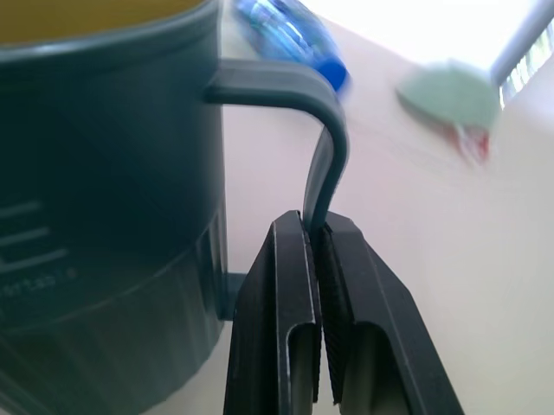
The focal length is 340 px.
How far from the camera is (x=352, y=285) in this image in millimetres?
63

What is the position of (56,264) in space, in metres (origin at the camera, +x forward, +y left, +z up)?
(0.063, 0.040, -0.011)

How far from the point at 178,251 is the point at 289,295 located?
0.03m

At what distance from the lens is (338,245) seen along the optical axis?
0.07 metres

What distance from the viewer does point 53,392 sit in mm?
86

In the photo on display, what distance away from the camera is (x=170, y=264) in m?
0.08

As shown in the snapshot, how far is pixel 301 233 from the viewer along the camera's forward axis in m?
0.08

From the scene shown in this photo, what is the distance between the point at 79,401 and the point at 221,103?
8.9 cm

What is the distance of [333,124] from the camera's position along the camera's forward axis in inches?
2.66

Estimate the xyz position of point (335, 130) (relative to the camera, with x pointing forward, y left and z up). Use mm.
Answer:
(69, -13, 15)

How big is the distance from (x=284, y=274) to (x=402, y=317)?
2.2 centimetres

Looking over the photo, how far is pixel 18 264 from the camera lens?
6.1 cm

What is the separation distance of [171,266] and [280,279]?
1.15 inches

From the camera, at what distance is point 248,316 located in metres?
0.06

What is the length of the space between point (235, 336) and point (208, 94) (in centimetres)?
4.6

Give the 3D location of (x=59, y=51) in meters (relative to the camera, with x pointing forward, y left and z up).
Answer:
(0.051, 0.032, 0.023)

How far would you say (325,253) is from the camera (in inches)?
2.86
